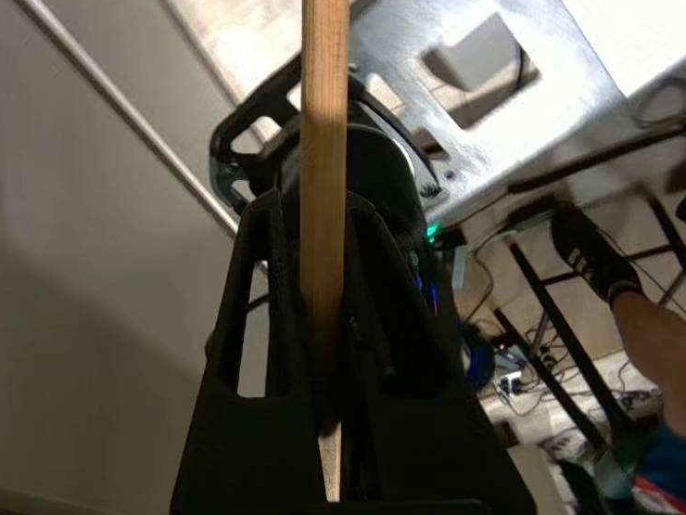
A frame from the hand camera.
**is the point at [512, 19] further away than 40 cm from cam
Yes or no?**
no

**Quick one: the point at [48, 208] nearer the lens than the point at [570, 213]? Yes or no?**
yes

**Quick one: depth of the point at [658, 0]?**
32.6 cm

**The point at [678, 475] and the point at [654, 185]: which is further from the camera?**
the point at [654, 185]

